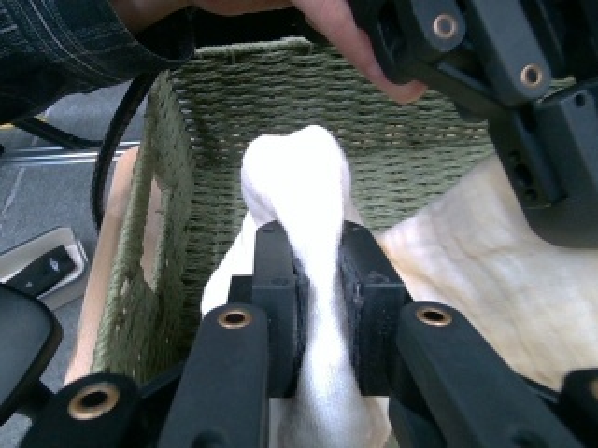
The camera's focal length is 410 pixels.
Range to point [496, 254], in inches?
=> 5.5in
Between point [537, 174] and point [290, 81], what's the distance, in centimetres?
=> 23.8cm
